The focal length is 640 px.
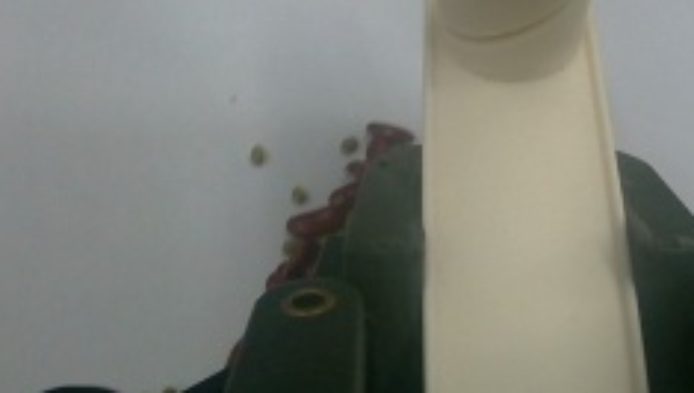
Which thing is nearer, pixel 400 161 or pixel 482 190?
pixel 482 190

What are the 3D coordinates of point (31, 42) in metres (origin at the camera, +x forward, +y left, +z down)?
(0.233, 0.103, -0.051)

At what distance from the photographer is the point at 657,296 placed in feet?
0.245

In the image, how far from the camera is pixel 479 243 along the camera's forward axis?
0.270ft

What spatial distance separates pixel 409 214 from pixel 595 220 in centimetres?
2.5

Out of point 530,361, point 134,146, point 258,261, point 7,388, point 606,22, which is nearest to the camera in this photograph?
point 530,361

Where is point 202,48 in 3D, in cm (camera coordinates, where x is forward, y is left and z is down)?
(23.8, 4.9, -5.2)

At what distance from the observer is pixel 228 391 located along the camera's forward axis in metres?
0.062

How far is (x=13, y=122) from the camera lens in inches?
8.44

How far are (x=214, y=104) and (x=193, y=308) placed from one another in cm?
7.3

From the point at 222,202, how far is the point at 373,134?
2.15 inches

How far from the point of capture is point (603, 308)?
0.246 ft

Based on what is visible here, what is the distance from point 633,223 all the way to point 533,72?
2.7 centimetres

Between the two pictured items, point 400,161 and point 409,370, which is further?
point 400,161

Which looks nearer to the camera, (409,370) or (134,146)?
(409,370)

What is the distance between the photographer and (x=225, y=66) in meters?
0.234

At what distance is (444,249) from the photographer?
8.3 cm

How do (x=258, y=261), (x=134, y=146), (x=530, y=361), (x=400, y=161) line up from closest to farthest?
(x=530, y=361), (x=400, y=161), (x=258, y=261), (x=134, y=146)

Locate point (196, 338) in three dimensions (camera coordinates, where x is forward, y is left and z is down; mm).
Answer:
(179, 39, 38)

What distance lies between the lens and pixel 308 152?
21.6 cm

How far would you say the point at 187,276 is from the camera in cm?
18.9
